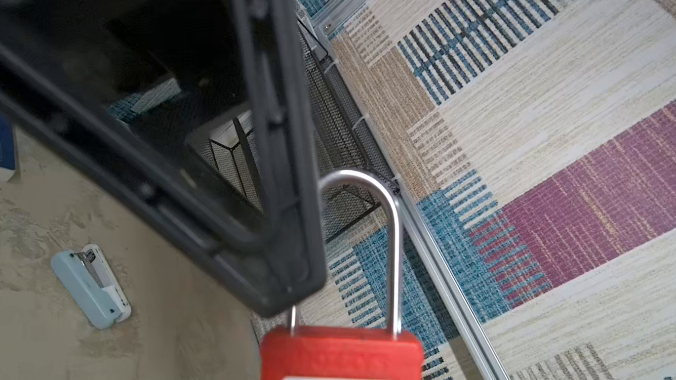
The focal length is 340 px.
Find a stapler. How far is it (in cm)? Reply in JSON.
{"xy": [90, 286], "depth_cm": 42.3}
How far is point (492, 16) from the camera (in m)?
0.582
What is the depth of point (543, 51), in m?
0.535
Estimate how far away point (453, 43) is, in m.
0.607
